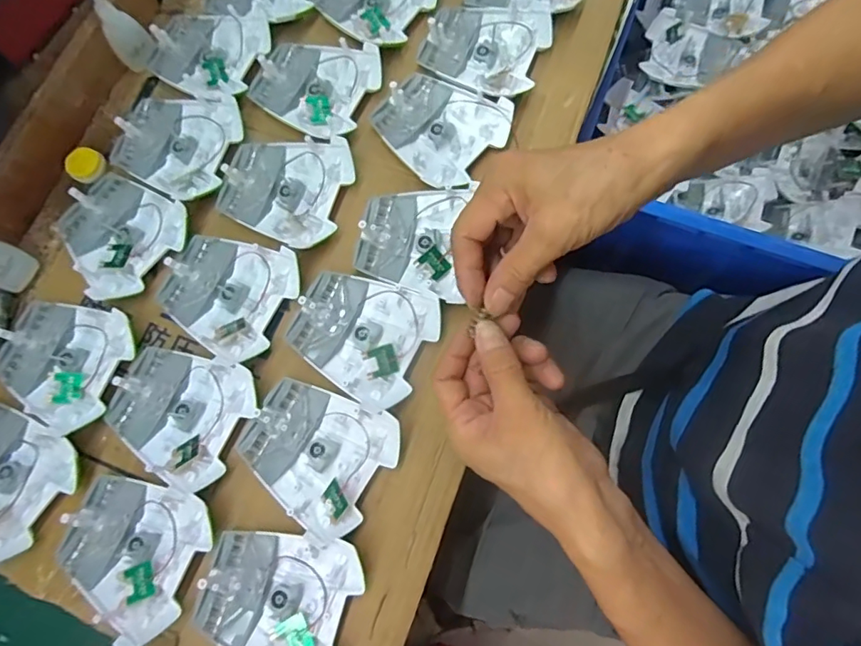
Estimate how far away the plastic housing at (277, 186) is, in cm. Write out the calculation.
Opposite edges: (223, 180), (355, 180)
Real size ≈ 11.4 cm
Size in pixels = 355 - 223 = 132 px
Focal length ≈ 510 px
Depth = focal length × real size / size in pixels = 510 × 11.4 / 132 = 44.0 cm
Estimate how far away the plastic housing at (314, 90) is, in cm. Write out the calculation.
Opposite edges: (248, 89), (379, 89)
Real size ≈ 11.9 cm
Size in pixels = 379 - 248 = 131 px
Depth = focal length × real size / size in pixels = 510 × 11.9 / 131 = 46.3 cm
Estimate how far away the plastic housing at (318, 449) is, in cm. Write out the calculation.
Opposite edges: (236, 442), (362, 520)
Real size ≈ 11.2 cm
Size in pixels = √((362 - 236)² + (520 - 442)²) = 148 px
Depth = focal length × real size / size in pixels = 510 × 11.2 / 148 = 38.6 cm
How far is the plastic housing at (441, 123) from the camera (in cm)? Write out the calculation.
Opposite edges: (377, 107), (505, 145)
Real size ≈ 11.7 cm
Size in pixels = √((505 - 377)² + (145 - 107)²) = 134 px
Depth = focal length × real size / size in pixels = 510 × 11.7 / 134 = 44.5 cm
